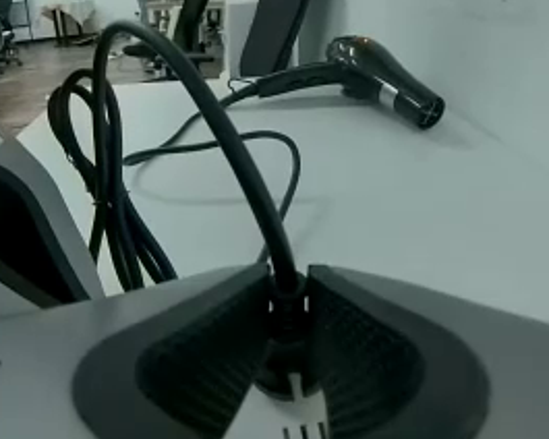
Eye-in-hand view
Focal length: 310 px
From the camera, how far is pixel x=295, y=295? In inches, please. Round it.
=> 4 in
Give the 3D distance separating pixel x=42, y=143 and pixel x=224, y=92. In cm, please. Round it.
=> 27 cm
